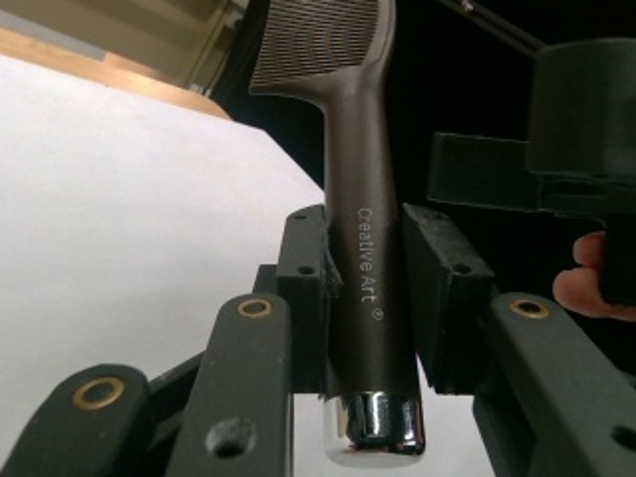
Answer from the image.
Estimate how far from the lens the surface at (124, 456) is. Round it. 5 cm
Estimate how far from the lens the surface at (156, 390) is. Round it. 6 cm
Estimate how far from the lens the surface at (193, 52) is. Round it. 170 cm
Estimate how far from the lens the surface at (281, 22) is. Round it. 16 cm
Estimate how far from the lens the surface at (591, 269) is. Round it. 15 cm
Estimate how far from the lens the surface at (503, 193) is. Round it. 15 cm
Find out if the surface at (434, 281) is farther than 3 cm from the camera Yes
